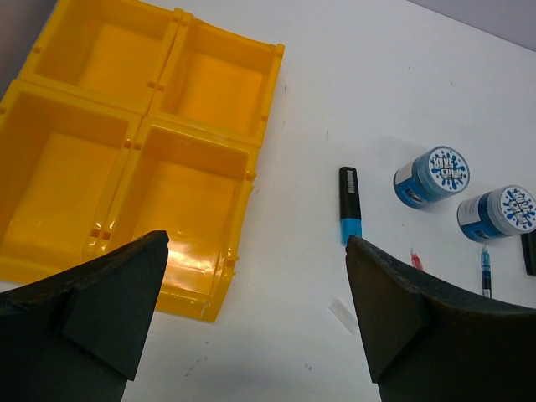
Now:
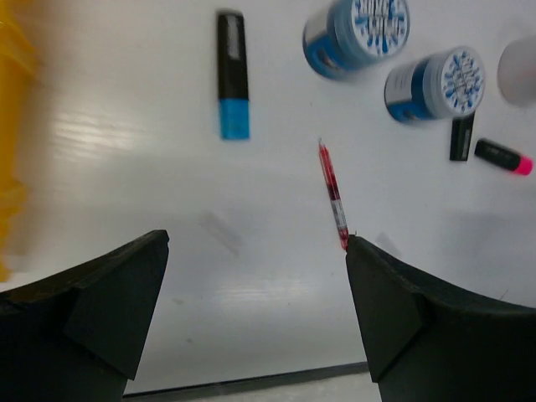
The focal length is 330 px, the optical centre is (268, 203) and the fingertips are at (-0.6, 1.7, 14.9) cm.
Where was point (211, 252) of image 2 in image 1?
[336, 331]
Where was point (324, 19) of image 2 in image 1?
[410, 170]
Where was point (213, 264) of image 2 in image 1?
[337, 340]
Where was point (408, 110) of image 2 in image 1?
[479, 229]
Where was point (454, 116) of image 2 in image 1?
[520, 232]
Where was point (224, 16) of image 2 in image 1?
[344, 169]
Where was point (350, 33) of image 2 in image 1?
[429, 177]
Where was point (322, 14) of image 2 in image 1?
[408, 167]
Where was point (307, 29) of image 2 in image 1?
[397, 178]
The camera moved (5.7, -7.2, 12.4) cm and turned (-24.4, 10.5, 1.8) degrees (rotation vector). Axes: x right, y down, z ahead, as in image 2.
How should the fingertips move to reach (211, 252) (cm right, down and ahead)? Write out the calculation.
Match in image 1: (336, 331)
Lens distortion: small
Without the rotation = (336, 331) rotated by (24.4, -10.5, -1.8) degrees = (273, 182)
Parallax in y = 182 − 252 = -70 px
Pixels from centre = 182 − 203 = -21 px
Depth = (focal length × move down − pixels from centre × move ahead) ÷ parallax = (330 × (-7.2) − (-21) × 12.4) ÷ (-70) = (-2376 − (-260.4)) ÷ (-70) = -2115.6 ÷ (-70) = 30.2 cm
Right of the camera = (x − centre x) × depth ÷ focal length = (211 − 268) × 30.2 ÷ 330 = -5.2 cm
Down from the camera = (y − centre y) × depth ÷ focal length = (252 − 203) × 30.2 ÷ 330 = 4.5 cm
Offset = (right, down, depth) − fingertips = (-5.2, 4.5, 30.2) − (-0.6, 1.7, 14.9) = (-4.6, 2.8, 15.3) cm
Is that point where the fingertips would close? no
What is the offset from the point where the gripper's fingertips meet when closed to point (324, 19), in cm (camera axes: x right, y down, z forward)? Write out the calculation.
Match in image 1: (410, 170)
Lens distortion: small
Without the rotation = (410, 170) rotated by (24.4, -10.5, -1.8) degrees = (354, 15)
Parallax in x = 354 − 324 = 30 px
Pixels from centre = 354 − 268 = 86 px
Depth = (focal length × move right − pixels from centre × move ahead) ÷ parallax = (330 × 5.7 − 86 × 12.4) ÷ 30 = (1881 − 1066.4) ÷ 30 = 814.6 ÷ 30 = 27.2 cm
Right of the camera ≈ 4.7 cm
Down from the camera ≈ -15.4 cm
Offset = (right, down, depth) − fingertips = (4.7, -15.4, 27.2) − (-0.6, 1.7, 14.9) = (5.3, -17.1, 12.3) cm
Is that point where the fingertips would close? no
